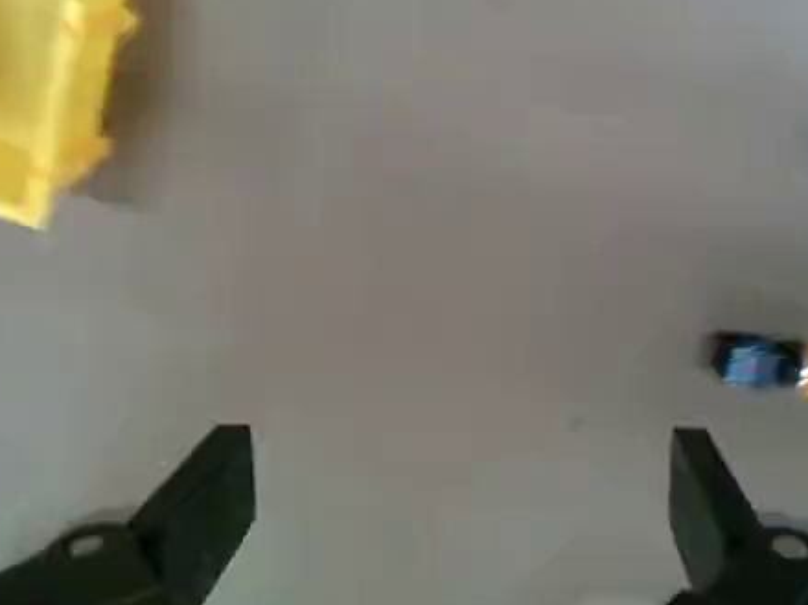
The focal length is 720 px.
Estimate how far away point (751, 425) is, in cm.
58.5
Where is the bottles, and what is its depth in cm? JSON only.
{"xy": [770, 361], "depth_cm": 54.0}
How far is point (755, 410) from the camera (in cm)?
58.1
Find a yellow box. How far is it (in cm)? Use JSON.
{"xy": [13, 59], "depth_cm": 45.5}
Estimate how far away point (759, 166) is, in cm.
50.8
